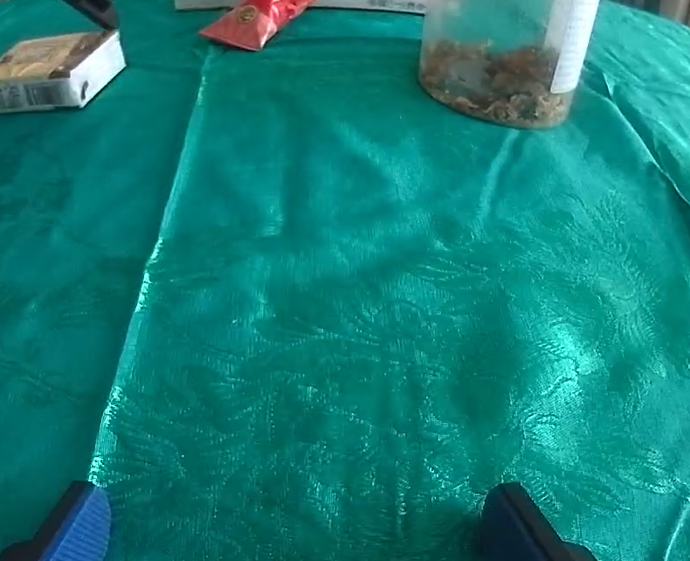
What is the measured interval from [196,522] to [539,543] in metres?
0.073

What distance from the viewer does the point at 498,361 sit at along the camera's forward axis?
0.145 metres

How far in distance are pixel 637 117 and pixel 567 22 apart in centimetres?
9.4

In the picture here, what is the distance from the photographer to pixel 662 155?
24.1 cm

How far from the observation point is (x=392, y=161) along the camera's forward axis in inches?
8.38

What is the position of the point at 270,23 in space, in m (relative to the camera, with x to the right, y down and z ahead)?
(-0.041, -0.155, 0.295)

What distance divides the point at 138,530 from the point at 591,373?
0.129m

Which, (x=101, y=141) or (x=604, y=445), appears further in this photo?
(x=101, y=141)

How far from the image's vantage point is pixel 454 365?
5.66 inches

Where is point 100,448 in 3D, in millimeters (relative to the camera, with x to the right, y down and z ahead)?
(-60, 40, 118)

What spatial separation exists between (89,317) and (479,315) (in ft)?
0.381

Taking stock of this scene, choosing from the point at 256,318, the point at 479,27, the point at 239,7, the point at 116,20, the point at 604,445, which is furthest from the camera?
the point at 239,7

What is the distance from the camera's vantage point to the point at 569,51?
0.718 feet

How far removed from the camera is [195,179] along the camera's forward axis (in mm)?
199

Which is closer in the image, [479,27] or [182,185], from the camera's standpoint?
[182,185]

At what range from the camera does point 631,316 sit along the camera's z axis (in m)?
0.162

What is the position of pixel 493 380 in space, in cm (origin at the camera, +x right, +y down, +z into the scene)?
(4.0, 2.6, 14.1)

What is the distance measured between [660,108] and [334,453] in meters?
0.307

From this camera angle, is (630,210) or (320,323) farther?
(630,210)

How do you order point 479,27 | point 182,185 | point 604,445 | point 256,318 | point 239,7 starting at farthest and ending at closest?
point 239,7 > point 479,27 > point 182,185 > point 256,318 > point 604,445

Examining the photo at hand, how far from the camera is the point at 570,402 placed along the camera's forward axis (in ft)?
0.451

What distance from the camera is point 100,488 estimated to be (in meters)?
0.111

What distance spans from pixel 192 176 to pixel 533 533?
0.169 metres
